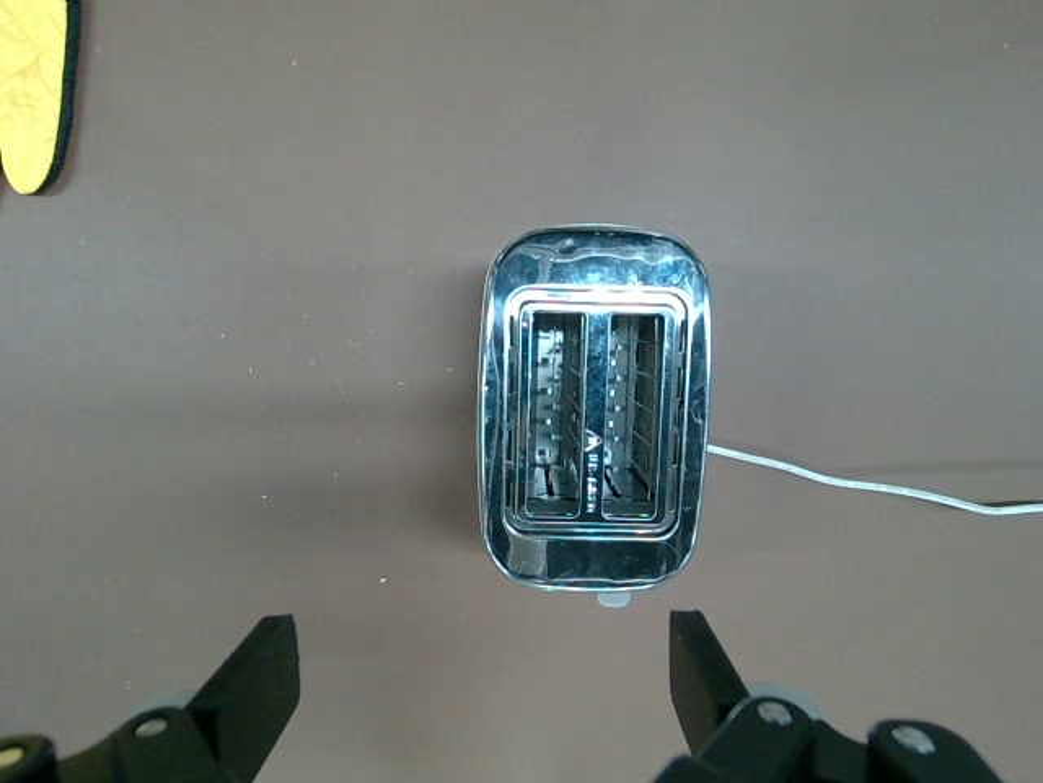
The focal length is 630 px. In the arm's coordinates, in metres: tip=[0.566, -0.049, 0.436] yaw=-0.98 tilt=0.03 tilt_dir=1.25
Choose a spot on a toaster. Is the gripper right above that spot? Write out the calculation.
Toaster: pixel (595, 433)
Where the gripper would land: (513, 447)
Gap right in the picture ≈ 0.056 m
Gap up in the picture ≈ 0.010 m
Picture right, in the arm's axes = (cos(yaw), sin(yaw)) = (cos(-0.98), sin(-0.98)) = (0.557, -0.830)
Picture up, in the arm's axes = (-sin(yaw), cos(yaw)) = (0.830, 0.557)
Move = gap right * picture right + gap up * picture up = 0.056 * (0.557, -0.830) + 0.010 * (0.830, 0.557) = (0.039, -0.041) m
Goal = tip + move = (0.566, -0.049) + (0.039, -0.041) = (0.605, -0.090) m
Distance to move = sqrt(0.039^2 + (-0.041)^2) = 0.057 m
Lined up (within 0.02 m)? 0.057 >= 0.02, so no
